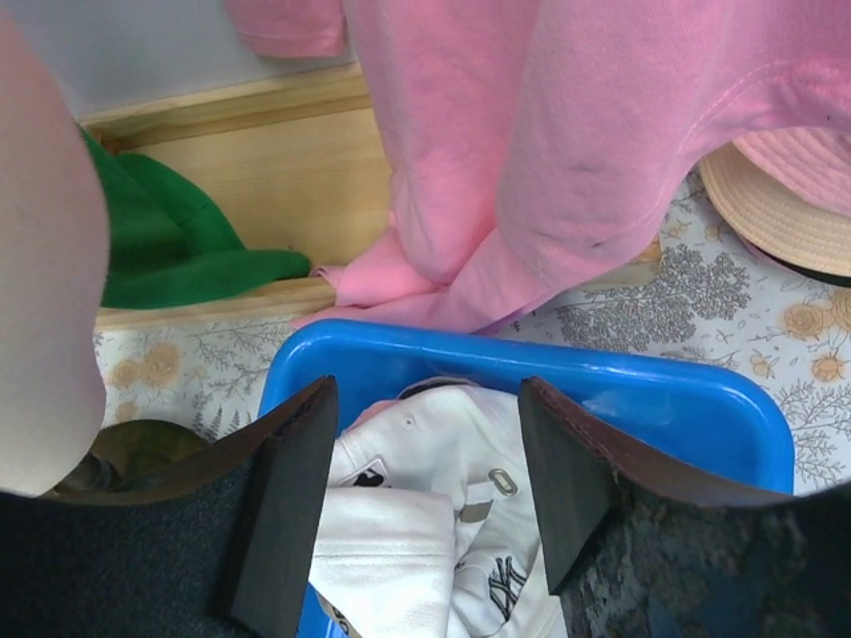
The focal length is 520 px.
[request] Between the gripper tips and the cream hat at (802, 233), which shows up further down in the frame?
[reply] The gripper tips.
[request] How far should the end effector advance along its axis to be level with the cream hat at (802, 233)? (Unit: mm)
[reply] Around 190 mm.
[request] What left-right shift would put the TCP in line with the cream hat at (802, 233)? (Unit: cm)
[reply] Right 25.1 cm.
